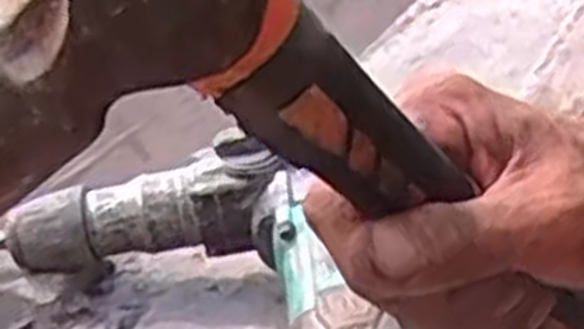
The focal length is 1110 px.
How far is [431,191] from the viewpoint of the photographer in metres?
0.30

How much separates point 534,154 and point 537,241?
0.107 feet

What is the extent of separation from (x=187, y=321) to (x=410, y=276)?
488 millimetres

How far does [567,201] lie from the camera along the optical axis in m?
0.31

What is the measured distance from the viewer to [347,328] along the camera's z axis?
600mm

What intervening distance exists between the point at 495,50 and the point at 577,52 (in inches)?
3.84

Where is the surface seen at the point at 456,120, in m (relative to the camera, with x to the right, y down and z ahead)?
(0.049, -0.013, 0.324)

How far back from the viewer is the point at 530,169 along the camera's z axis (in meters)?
0.32

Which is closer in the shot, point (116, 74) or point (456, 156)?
point (116, 74)

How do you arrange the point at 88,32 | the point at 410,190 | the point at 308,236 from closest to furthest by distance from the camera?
the point at 88,32, the point at 410,190, the point at 308,236

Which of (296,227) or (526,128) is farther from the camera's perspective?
(296,227)

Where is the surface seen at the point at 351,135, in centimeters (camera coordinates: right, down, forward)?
(1.5, -0.7, 27.6)

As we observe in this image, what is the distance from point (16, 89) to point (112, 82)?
19mm

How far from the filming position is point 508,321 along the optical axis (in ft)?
1.10

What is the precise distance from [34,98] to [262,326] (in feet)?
1.75

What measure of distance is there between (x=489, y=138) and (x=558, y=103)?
74.7 centimetres

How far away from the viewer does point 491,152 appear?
322mm

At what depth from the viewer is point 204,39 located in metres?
0.23

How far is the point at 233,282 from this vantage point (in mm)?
803

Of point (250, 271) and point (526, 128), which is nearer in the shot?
point (526, 128)

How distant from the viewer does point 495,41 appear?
122.7 centimetres

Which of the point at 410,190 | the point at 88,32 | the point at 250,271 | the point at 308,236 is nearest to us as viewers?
the point at 88,32

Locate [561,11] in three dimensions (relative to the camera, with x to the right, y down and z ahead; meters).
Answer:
(0.340, -0.193, 1.374)
